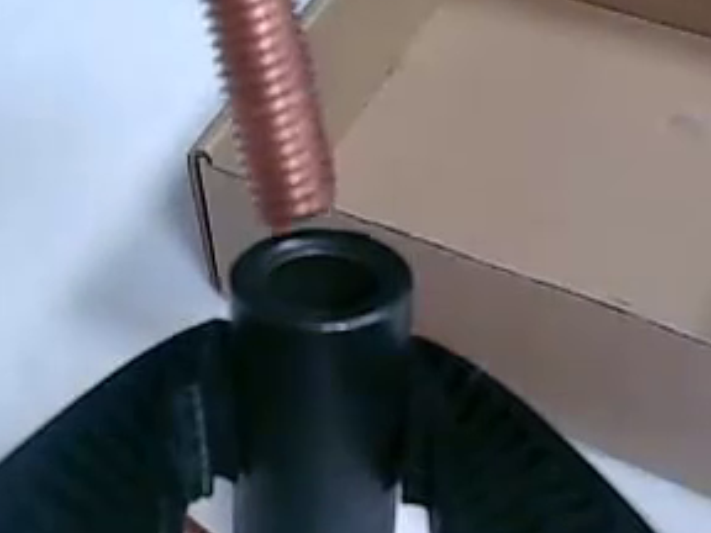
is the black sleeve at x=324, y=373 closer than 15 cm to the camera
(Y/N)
Y
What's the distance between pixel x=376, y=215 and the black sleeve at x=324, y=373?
About 17.6 cm.
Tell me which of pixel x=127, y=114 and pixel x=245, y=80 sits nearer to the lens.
The nearer one is pixel x=245, y=80.
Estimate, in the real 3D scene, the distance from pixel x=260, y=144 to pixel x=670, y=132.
Close to 21.8 cm.
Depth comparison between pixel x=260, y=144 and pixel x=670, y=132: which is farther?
Pixel x=670, y=132, it's more distant.
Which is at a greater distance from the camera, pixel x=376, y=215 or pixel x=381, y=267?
My answer is pixel x=376, y=215.
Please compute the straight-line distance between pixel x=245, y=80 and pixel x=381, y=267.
Looks like 2.8 cm.
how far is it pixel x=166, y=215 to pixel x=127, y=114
Close to 4.3 cm.
